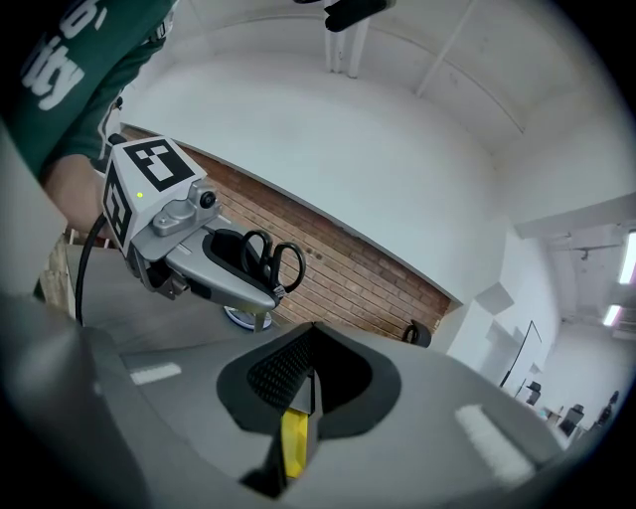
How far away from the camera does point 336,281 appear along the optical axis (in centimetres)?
95.0

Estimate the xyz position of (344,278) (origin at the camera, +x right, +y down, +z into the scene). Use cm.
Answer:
(18.4, 18.4, 95.2)

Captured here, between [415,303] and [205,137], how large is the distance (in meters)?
2.072

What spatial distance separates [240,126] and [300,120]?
17.96 inches

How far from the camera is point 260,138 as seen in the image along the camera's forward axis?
87.3 cm

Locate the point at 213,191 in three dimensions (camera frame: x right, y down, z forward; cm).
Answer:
(-10.5, -6.1, 13.1)

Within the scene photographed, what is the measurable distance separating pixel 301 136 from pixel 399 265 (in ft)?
3.648

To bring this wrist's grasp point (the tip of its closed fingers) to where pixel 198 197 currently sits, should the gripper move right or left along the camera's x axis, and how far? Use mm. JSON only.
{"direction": "left", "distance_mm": 108}

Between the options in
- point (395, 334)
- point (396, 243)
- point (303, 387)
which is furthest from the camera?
point (395, 334)

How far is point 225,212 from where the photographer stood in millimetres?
978

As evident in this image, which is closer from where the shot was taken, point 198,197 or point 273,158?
point 198,197

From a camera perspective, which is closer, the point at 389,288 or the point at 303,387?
the point at 303,387

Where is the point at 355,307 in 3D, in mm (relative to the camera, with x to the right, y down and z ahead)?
(260, 378, 940)

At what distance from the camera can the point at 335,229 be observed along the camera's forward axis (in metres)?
0.974

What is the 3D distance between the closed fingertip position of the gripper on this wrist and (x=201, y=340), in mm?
523

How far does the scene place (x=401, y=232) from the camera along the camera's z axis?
2.774ft

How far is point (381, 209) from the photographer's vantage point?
33.55 inches

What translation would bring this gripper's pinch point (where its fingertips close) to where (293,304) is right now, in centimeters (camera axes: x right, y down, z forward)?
(-13.6, 29.9, 82.9)

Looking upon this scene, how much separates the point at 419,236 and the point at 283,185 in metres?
0.906

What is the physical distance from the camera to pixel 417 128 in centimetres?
90.3

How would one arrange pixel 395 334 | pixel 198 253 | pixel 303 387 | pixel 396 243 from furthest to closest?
pixel 395 334 > pixel 396 243 > pixel 303 387 > pixel 198 253

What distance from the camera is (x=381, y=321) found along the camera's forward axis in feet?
3.066

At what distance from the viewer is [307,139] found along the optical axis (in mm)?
875

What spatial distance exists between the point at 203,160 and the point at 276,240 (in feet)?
3.299

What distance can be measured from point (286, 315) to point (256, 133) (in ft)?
4.199

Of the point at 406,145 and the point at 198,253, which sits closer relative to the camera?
the point at 198,253

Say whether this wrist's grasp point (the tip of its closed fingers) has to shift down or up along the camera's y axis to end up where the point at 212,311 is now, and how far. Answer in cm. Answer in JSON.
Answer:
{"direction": "down", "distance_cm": 21.2}
